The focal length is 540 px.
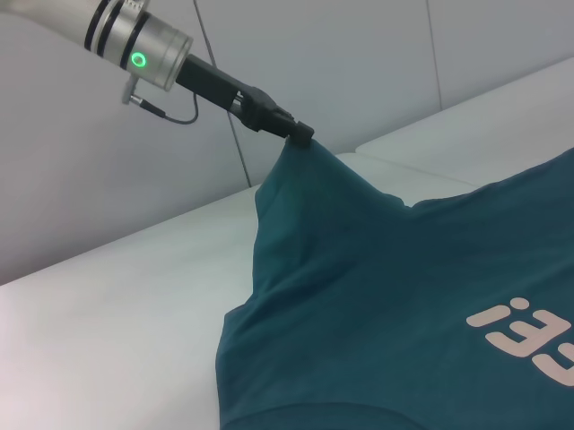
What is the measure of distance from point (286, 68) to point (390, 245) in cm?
42.9

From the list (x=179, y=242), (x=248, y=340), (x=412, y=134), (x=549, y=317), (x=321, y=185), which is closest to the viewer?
(x=549, y=317)

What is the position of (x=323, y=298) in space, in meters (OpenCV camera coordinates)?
(0.028, 0.074, 0.491)

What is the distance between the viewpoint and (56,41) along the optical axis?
2.384 feet

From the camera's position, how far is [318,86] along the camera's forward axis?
2.946 feet

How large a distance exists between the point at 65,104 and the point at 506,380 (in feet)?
2.151

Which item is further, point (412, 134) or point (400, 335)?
point (412, 134)

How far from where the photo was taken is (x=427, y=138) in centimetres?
86.7

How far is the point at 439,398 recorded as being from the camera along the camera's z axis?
356mm

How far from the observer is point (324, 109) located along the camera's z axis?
35.96 inches

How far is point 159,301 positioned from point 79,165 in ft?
0.977

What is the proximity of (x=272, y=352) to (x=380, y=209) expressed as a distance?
199 millimetres

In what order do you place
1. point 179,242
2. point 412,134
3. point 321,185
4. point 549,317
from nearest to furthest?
point 549,317 → point 321,185 → point 179,242 → point 412,134

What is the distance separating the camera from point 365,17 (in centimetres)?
89.3

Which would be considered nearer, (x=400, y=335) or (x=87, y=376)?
(x=400, y=335)

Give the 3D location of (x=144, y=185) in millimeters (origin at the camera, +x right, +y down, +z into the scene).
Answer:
(-225, -47, 832)

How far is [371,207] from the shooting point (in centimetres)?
55.8

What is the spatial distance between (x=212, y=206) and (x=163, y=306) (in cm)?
28.1

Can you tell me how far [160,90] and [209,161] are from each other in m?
0.131

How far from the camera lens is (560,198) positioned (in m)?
0.565

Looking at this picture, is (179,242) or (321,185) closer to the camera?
(321,185)

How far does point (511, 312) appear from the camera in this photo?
41.7 centimetres

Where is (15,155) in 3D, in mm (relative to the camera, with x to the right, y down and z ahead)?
(-376, -84, 746)
